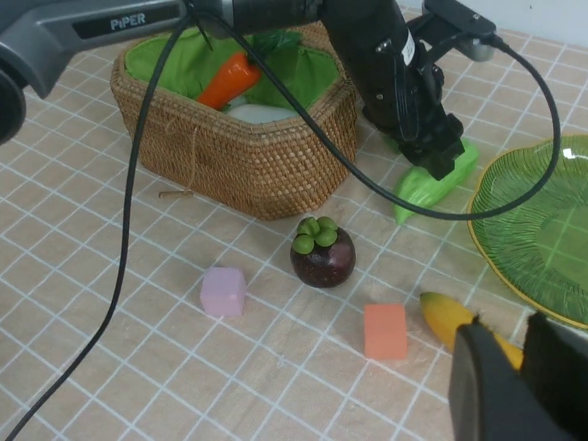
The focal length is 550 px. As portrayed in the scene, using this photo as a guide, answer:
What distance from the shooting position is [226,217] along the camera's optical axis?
631mm

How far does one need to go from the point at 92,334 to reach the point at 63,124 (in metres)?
0.364

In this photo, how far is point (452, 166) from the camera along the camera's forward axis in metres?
0.514

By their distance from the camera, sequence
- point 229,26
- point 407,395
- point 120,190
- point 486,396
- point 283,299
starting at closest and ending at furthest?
point 486,396
point 229,26
point 407,395
point 283,299
point 120,190

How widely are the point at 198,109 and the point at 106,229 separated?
188 millimetres

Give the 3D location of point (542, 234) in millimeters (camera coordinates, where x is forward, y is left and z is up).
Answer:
(572, -254, -15)

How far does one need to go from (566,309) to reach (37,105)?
74.1 centimetres

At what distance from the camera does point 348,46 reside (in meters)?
0.403

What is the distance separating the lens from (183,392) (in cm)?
49.5

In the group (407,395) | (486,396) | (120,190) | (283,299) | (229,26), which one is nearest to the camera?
(486,396)

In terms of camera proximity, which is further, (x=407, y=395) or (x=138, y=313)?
(x=138, y=313)

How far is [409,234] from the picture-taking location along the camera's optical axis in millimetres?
590

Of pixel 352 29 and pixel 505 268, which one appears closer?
pixel 352 29

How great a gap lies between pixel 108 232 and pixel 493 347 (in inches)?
23.27

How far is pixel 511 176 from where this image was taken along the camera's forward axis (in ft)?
1.952

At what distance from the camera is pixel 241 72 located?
62.0cm

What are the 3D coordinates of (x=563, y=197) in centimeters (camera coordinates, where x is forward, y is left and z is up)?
(59.8, -28.7, 2.4)

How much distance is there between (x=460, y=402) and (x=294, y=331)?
17.37 inches

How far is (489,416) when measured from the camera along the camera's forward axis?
0.268 ft

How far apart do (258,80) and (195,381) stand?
342 mm

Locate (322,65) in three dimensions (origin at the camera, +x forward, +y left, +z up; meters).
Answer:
(0.617, -0.031, 0.171)

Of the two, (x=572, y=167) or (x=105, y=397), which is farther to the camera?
(x=572, y=167)

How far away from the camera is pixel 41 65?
0.332 meters
